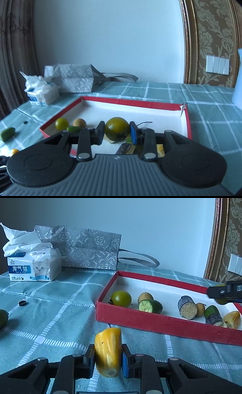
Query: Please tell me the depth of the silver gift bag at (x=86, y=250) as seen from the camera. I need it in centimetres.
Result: Roughly 47.7 centimetres.
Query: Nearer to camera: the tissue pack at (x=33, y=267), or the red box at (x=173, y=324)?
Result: The red box.
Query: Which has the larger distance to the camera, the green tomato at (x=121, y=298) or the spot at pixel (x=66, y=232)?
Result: The spot at pixel (x=66, y=232).
